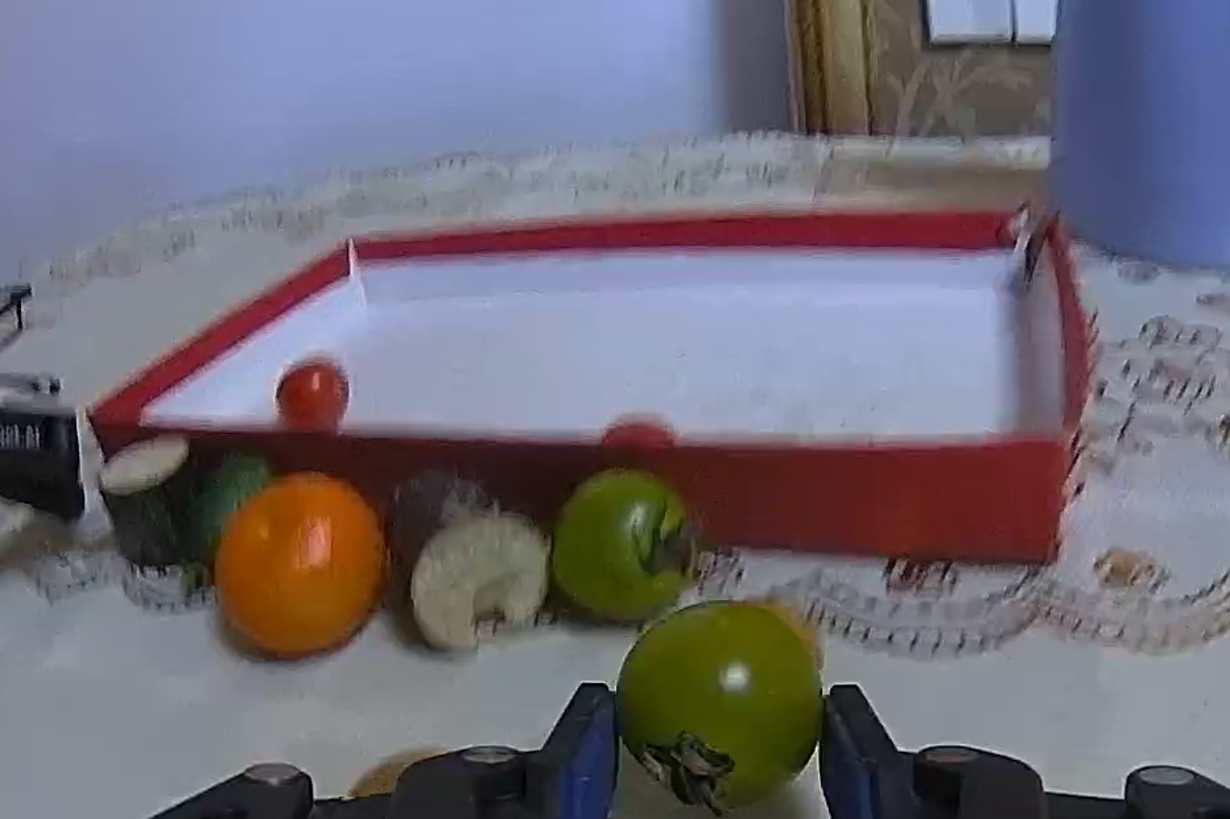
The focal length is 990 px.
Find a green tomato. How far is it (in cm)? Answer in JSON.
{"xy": [717, 686], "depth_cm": 13.2}
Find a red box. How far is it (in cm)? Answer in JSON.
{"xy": [857, 383], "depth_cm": 32.4}
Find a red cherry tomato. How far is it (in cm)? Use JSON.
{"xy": [314, 388], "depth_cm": 32.3}
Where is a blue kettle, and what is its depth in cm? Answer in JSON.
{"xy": [1201, 102], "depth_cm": 37.5}
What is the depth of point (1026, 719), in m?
0.189
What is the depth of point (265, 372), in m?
0.384
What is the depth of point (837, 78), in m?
0.891
